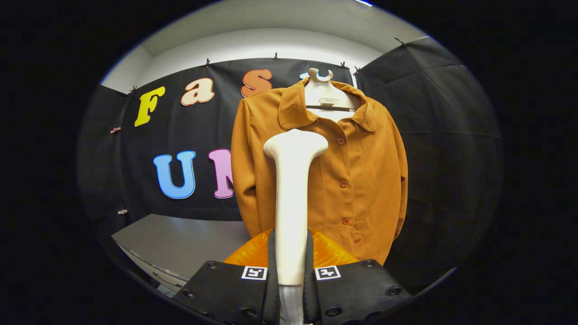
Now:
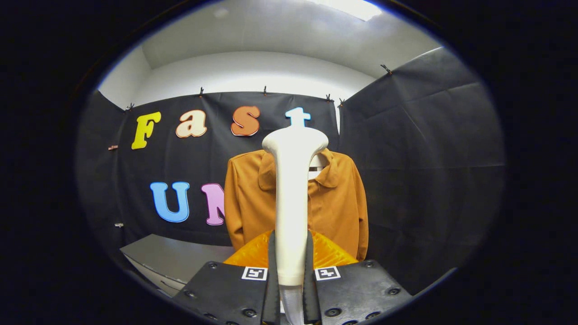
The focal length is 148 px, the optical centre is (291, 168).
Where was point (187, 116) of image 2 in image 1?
[192, 85]
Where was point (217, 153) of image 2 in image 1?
[226, 115]
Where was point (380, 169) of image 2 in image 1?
[406, 134]
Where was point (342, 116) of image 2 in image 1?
[359, 82]
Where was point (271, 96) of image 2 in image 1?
[283, 61]
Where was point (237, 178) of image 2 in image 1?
[250, 117]
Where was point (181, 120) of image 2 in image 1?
[187, 89]
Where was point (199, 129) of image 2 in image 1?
[206, 95]
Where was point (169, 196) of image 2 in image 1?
[174, 169]
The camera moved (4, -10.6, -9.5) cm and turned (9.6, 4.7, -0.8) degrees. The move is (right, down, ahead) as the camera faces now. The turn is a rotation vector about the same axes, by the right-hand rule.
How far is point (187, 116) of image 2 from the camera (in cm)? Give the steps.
Match in image 1: (192, 85)
Lens distortion: too large to triangulate
Depth: about 79.2 cm
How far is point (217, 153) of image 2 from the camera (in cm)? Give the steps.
Match in image 1: (226, 115)
Lens distortion: too large to triangulate
Depth: about 86.4 cm
